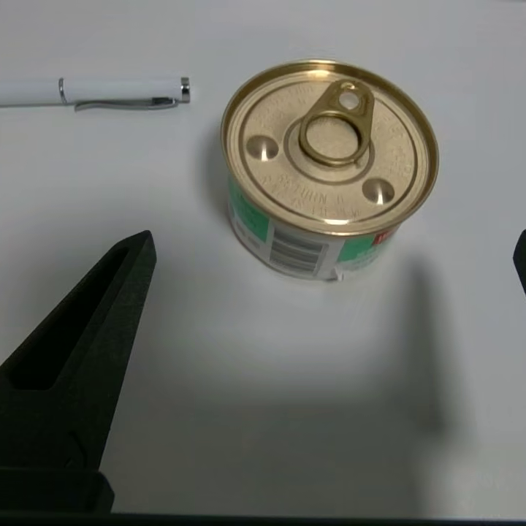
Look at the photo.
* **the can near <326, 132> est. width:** 6.8 centimetres
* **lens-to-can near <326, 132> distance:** 15.2 centimetres
